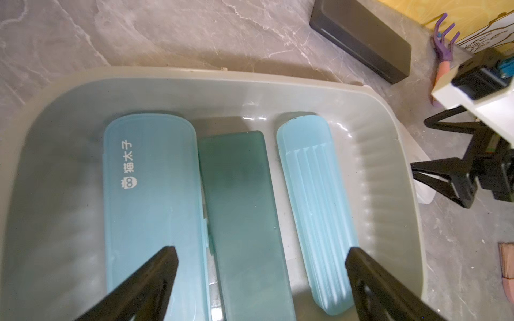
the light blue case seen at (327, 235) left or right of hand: Right.
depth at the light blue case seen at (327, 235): 0.214 m.
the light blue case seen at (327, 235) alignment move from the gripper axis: 0.083 m to the right, 0.088 m down.
